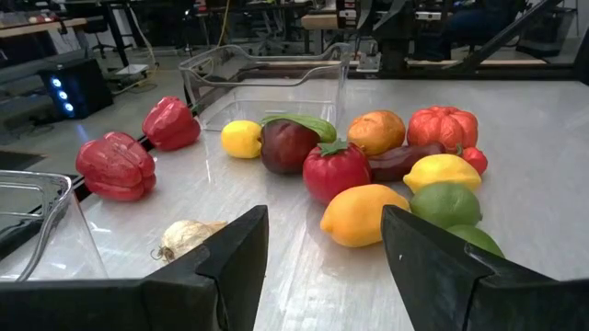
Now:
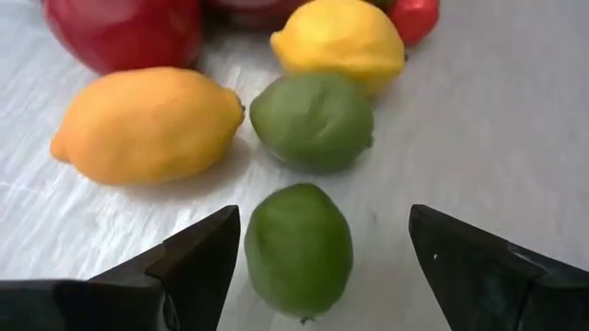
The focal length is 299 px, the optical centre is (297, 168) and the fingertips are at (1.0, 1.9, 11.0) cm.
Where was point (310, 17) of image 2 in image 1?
[427, 162]
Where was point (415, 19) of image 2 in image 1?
[475, 162]
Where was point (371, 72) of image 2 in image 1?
[466, 181]
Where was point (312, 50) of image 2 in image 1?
[432, 174]
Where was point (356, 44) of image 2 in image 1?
[454, 170]
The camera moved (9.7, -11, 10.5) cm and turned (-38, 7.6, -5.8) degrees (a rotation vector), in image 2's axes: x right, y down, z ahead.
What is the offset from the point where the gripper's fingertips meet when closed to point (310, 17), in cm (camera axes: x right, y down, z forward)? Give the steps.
Match in image 1: (427, 162)
Lens distortion: small
With the camera's turn undone = (427, 162) rotated by (38, -7.6, 5.8) degrees = (419, -51)
Disparity in x = 419 - 310 = 109 px
Pixels from centre = 419 - 297 = 122 px
Depth = (focal length * move right - pixels from centre * move ahead) / disparity = (299 * 9.7 - 122 * 10.5) / 109 = (2900.3 - 1281) / 109 = 1619.3 / 109 = 14.9 cm
Right of the camera = (x - centre x) * depth / focal length = (310 - 297) * 14.9 / 299 = 0.6 cm
Down from the camera = (y - centre y) * depth / focal length = (17 - 168) * 14.9 / 299 = -7.5 cm
Offset = (right, down, depth) - fingertips = (0.6, -7.5, 14.9) - (1.0, 1.9, 11.0) = (-0.4, -9.4, 3.9) cm
If I closed now, would that point be between the fingertips? no
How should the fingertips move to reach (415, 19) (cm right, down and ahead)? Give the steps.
Match in image 1: (475, 162)
Lens distortion: small
With the camera's turn undone = (475, 162) rotated by (38, -7.6, 5.8) degrees = (471, -42)
Disparity in y = -42 - 19 = -61 px
Pixels from centre = -42 - 168 = -210 px
Depth = (focal length * move down - pixels from centre * move ahead) / disparity = (299 * (-11) - (-210) * 10.5) / (-61) = (-3289 - (-2205)) / (-61) = -1084 / (-61) = 17.8 cm
Right of the camera = (x - centre x) * depth / focal length = (415 - 297) * 17.8 / 299 = 7.0 cm
Down from the camera = (y - centre y) * depth / focal length = (19 - 168) * 17.8 / 299 = -8.9 cm
Offset = (right, down, depth) - fingertips = (7.0, -8.9, 17.8) - (1.0, 1.9, 11.0) = (6.0, -10.8, 6.8) cm
If I closed now, would that point be between the fingertips? no
